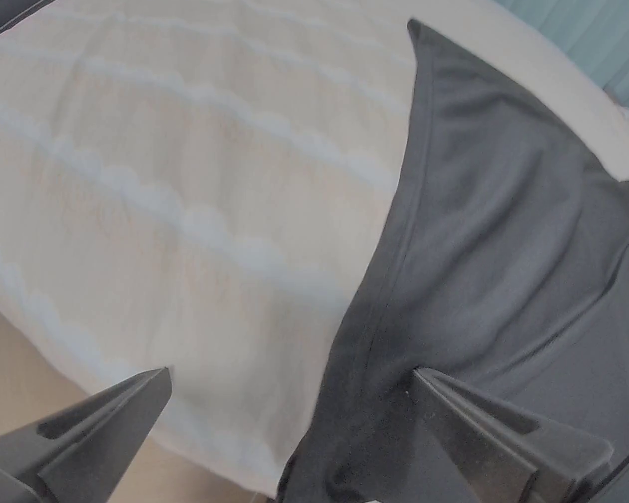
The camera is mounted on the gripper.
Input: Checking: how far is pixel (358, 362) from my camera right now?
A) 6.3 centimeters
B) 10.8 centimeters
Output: B) 10.8 centimeters
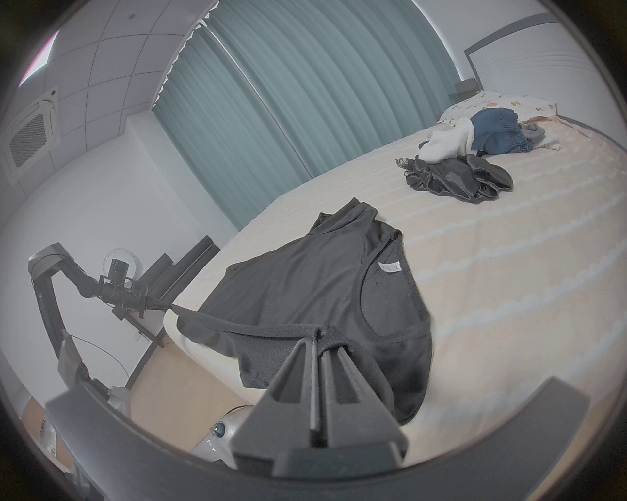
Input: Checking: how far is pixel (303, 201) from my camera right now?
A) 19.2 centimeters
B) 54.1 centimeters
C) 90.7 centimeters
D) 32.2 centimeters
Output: C) 90.7 centimeters
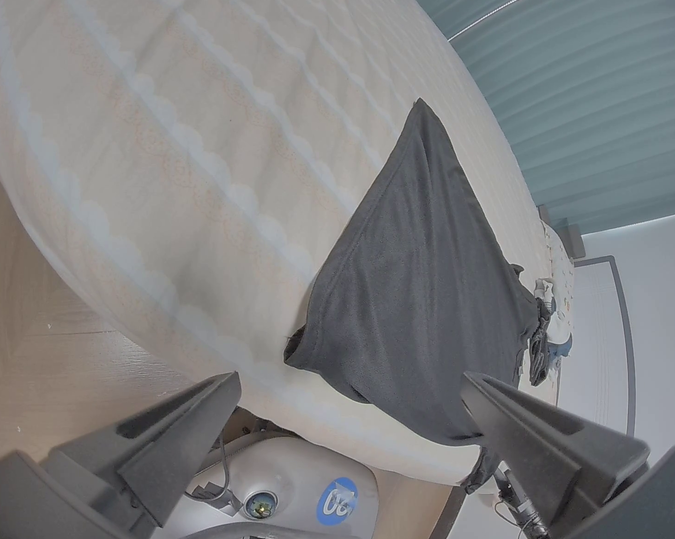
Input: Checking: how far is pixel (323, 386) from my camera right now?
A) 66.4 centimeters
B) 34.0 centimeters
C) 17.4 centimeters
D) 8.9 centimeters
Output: C) 17.4 centimeters
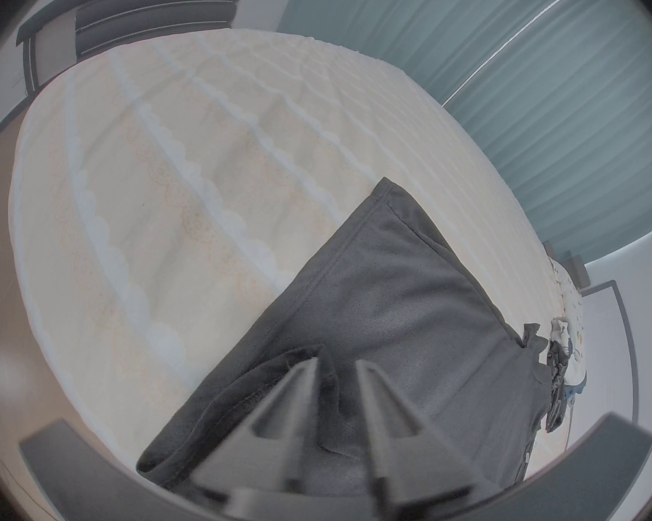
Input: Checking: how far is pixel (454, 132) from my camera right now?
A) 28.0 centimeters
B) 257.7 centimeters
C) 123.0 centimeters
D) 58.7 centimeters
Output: D) 58.7 centimeters
